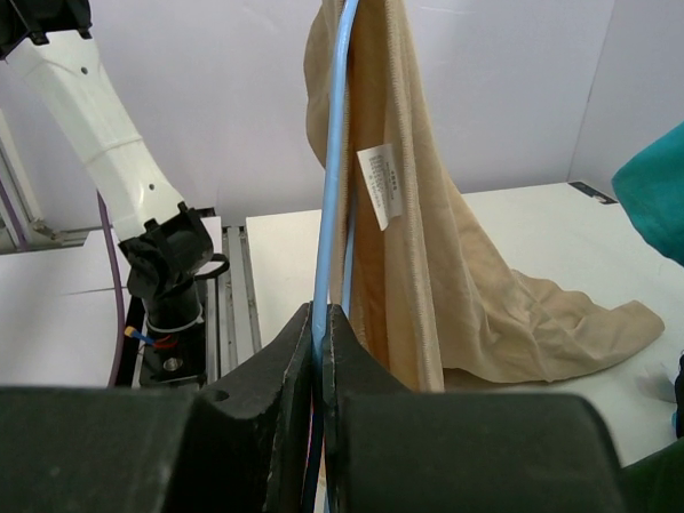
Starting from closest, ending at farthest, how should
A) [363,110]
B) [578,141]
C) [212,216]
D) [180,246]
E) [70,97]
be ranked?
[363,110] → [70,97] → [180,246] → [212,216] → [578,141]

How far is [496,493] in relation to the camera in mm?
30

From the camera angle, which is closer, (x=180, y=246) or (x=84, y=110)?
(x=84, y=110)

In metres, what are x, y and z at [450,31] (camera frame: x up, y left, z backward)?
(0.383, -0.184, -0.764)

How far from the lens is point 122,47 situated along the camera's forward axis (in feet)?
2.170

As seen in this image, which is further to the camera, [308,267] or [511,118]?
[511,118]

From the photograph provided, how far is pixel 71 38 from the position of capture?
400 mm

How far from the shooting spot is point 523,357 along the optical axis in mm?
462

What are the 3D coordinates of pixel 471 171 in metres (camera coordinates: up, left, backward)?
(0.172, -0.263, -0.913)

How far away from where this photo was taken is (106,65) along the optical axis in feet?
2.194

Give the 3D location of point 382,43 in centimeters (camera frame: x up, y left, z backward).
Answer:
(6.9, -1.3, -14.6)

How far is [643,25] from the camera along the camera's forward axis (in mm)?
764

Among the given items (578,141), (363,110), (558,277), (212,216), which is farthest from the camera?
(578,141)

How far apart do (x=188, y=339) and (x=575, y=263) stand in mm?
560

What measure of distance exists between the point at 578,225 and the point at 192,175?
0.676m

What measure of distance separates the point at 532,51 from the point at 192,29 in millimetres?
590

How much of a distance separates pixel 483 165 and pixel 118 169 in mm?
708

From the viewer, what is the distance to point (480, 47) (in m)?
0.790

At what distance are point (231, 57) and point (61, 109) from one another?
36.1 cm

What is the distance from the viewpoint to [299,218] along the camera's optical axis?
806 mm

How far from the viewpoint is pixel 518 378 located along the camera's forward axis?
0.466 metres

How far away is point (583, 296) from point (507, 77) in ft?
1.516
